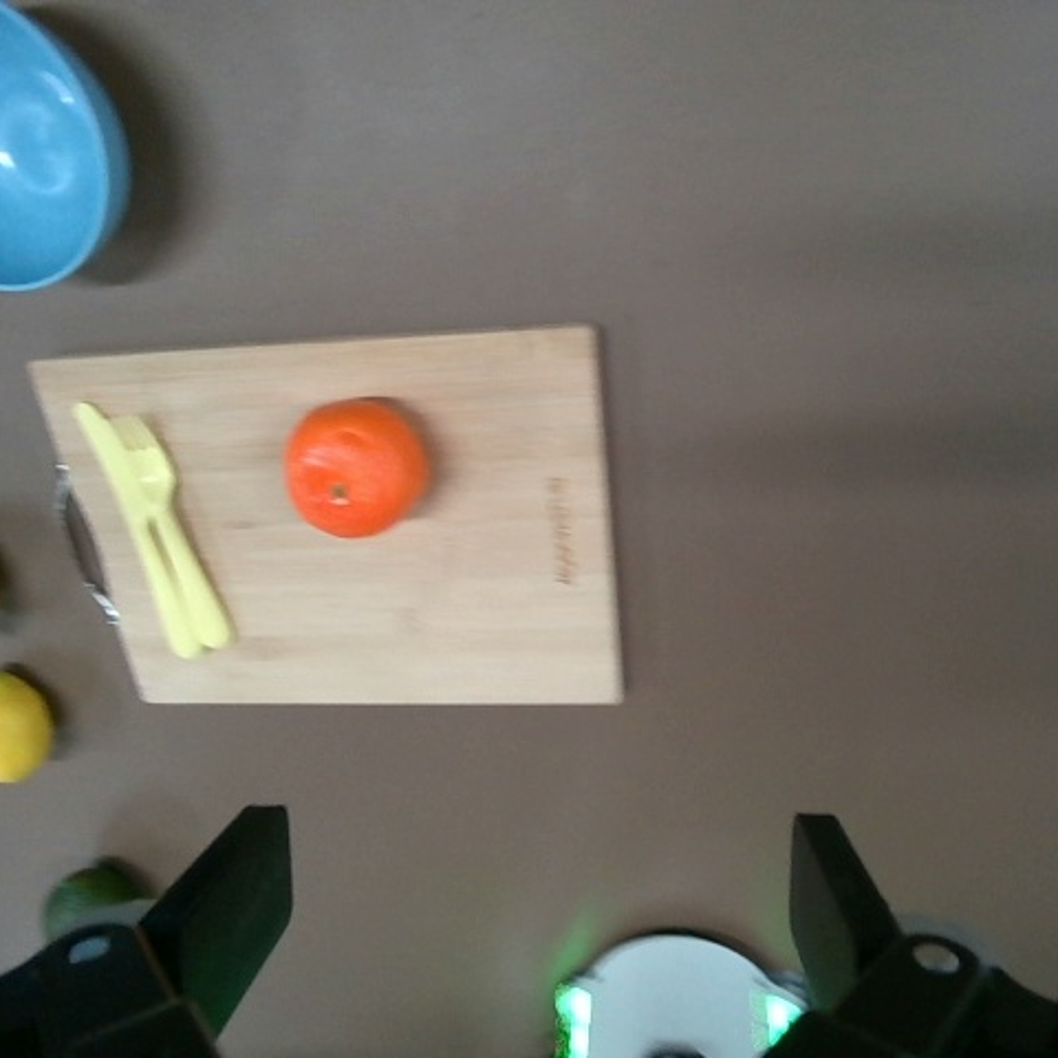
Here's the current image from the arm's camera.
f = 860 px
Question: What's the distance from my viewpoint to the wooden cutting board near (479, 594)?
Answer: About 52.9 cm

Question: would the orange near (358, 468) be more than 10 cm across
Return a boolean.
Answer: False

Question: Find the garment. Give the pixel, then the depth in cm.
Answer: Can't see any garment

